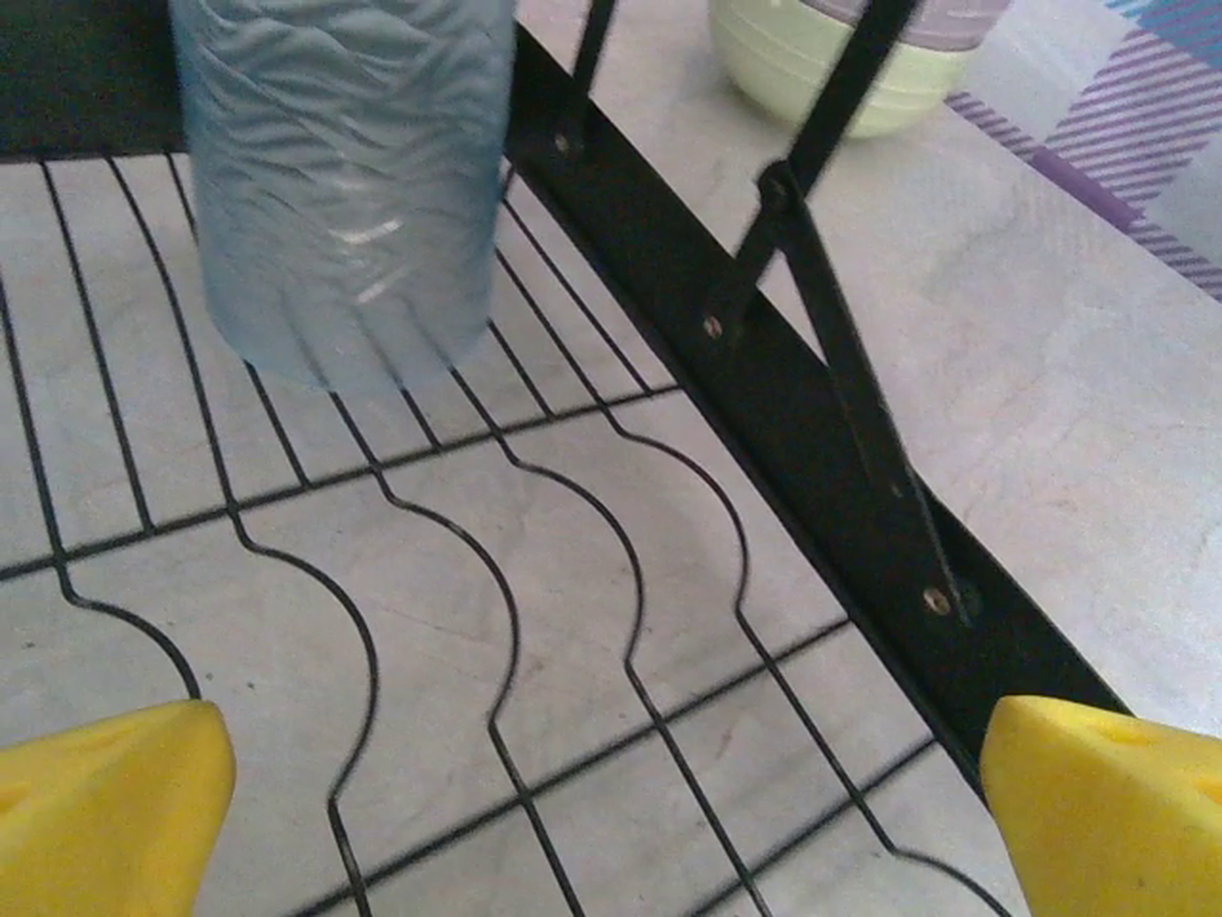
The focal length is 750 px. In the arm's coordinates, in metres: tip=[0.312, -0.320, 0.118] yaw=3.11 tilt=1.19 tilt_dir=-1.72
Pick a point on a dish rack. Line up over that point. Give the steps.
Dish rack: pixel (548, 392)
Going straight down, the gripper lands at: (487, 904)
Gap right in the image ≈ 0.006 m
Gap up in the image ≈ 0.154 m
Image right, in the arm's axes = (cos(yaw), sin(yaw)) = (cos(3.11), sin(3.11)) = (-1.000, 0.032)
Image up, in the arm's axes = (-sin(yaw), cos(yaw)) = (-0.032, -1.000)
Move = gap right * image right + gap up * image up = 0.006 * (-1.000, 0.032) + 0.154 * (-0.032, -1.000) = (-0.011, -0.154) m
New position = tip + move = (0.312, -0.320) + (-0.011, -0.154) = (0.301, -0.474) m
Length of the move = sqrt((-0.011)^2 + (-0.154)^2) = 0.154 m
Lined up to begin with (within 0.02 m)? 0.154 >= 0.02, so no
